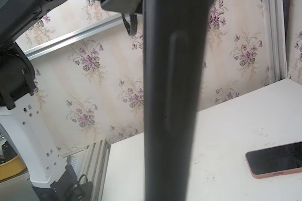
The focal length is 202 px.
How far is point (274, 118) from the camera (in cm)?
60.1
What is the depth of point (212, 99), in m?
0.827
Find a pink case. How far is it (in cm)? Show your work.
Pixel: (285, 158)
Edges: (283, 144), (289, 174)
Span in pixels = √((289 − 283)² + (174 − 144)²) = 31 px
Actual span ≈ 7.1 cm
Depth = focal length × actual span / span in pixels = 202 × 7.1 / 31 = 46.3 cm
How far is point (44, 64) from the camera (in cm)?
69.8
